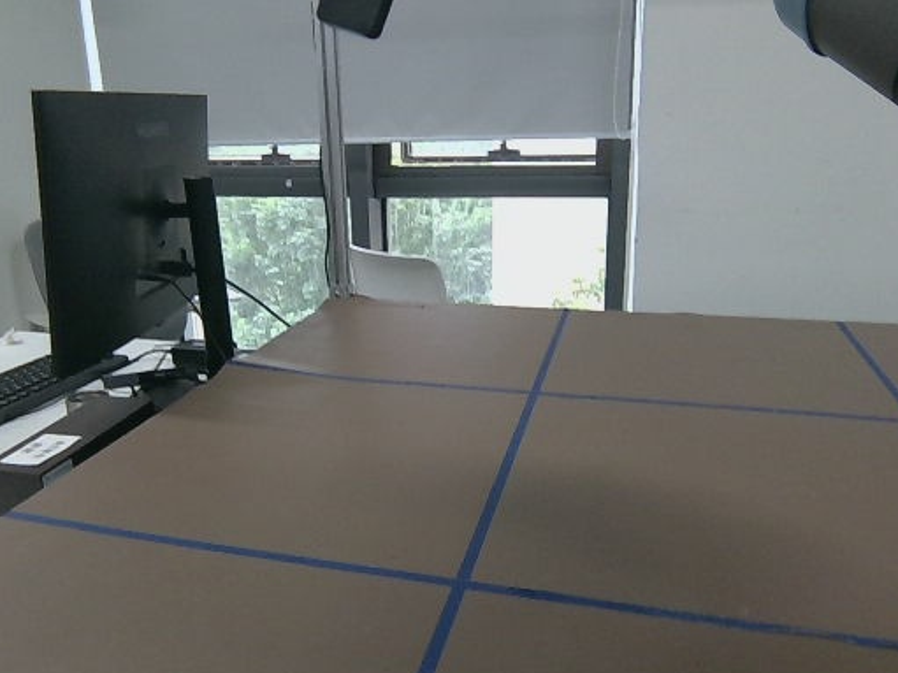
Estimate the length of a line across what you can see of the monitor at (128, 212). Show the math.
True size ≈ 31.1 cm
Endpoints: (120, 93), (138, 336)
Size in pixels = √((138 - 120)² + (336 - 93)²) = 244 px
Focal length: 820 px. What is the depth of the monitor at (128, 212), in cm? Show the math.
Depth = focal length × true size / size in pixels = 820 × 31.1 / 244 = 104.5 cm
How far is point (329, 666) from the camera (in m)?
0.503
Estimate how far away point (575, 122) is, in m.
2.383
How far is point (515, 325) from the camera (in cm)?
121.4
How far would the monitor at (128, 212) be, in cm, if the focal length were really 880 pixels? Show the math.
Depth = focal length × true size / size in pixels = 880 × 31.1 / 244 = 112.2 cm
